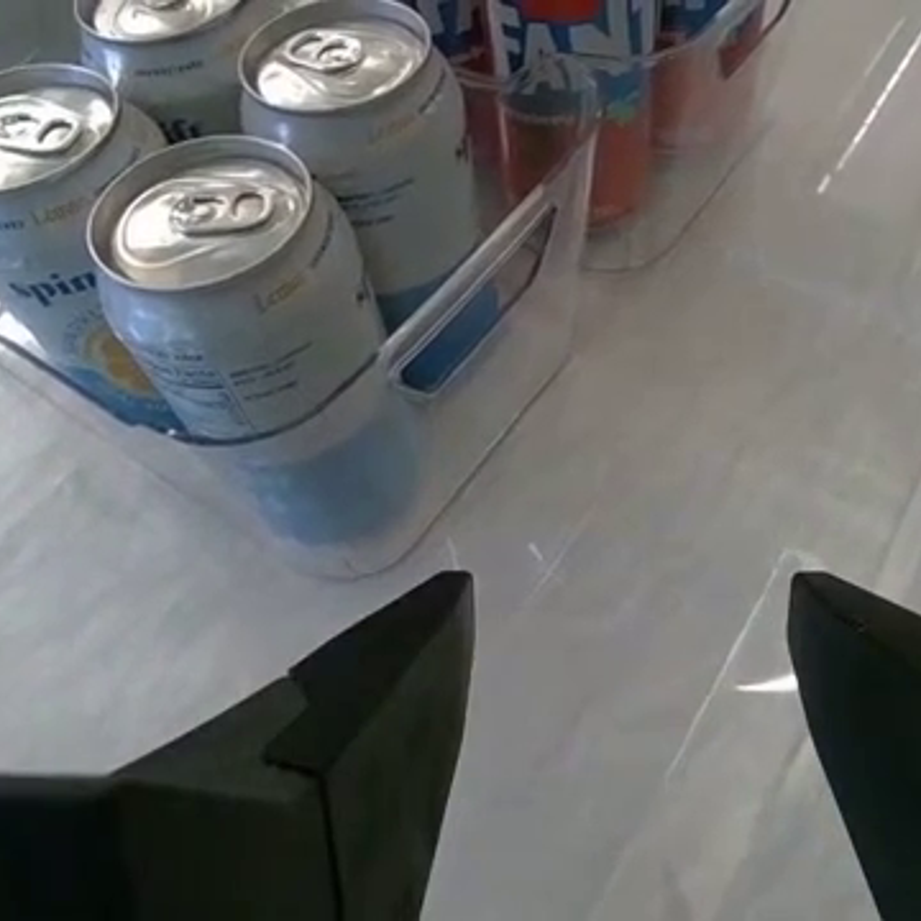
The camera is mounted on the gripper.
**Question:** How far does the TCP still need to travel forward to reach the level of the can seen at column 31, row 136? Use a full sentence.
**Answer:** In the gripper's forward direction, the gap from the tips to the can seen at column 31, row 136 measures 14.5 centimeters.

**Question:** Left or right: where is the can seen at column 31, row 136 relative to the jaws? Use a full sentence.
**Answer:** The can seen at column 31, row 136 is positioned to the gripper's left.

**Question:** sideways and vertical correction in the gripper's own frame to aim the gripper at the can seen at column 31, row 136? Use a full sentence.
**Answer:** Aligning the claw with the can seen at column 31, row 136 in gripper coordinates takes 15.8 centimeters left and 6.4 centimeters up.

